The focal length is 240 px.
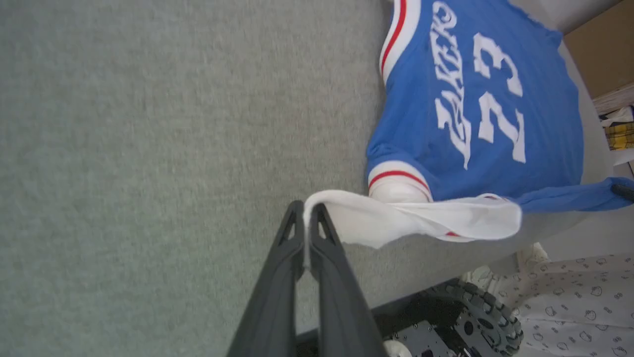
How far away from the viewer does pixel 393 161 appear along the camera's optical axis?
166mm

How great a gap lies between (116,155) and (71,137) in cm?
2.1

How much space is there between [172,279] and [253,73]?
0.405 ft

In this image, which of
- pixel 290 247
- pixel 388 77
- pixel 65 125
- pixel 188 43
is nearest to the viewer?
pixel 290 247

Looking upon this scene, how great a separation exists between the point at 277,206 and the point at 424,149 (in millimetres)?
117

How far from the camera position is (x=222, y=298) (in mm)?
130

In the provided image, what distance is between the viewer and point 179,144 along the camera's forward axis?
130 millimetres

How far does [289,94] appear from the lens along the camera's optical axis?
6.26 inches

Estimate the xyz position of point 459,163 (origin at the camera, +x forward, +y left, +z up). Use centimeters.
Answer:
(20.7, -12.3, 0.7)

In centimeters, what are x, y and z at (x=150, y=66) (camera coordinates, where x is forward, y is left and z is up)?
(13.0, 8.9, 5.7)

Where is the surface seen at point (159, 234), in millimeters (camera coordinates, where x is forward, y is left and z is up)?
(122, 78, -32)

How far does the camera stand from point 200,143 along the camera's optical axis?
0.135 meters

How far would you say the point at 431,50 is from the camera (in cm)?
21.0

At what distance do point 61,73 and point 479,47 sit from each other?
0.339 m

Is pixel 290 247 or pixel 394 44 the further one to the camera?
pixel 394 44

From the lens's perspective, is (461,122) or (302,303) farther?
(461,122)

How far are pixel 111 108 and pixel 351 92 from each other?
0.144m

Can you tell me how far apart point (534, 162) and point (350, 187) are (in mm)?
243

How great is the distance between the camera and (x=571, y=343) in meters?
0.431

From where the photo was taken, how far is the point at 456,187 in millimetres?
201

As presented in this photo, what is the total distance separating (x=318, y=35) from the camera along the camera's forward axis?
17.6cm

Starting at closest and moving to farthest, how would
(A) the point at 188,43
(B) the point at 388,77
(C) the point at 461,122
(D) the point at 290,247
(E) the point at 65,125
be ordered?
(D) the point at 290,247
(E) the point at 65,125
(A) the point at 188,43
(B) the point at 388,77
(C) the point at 461,122

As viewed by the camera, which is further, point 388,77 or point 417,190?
point 388,77
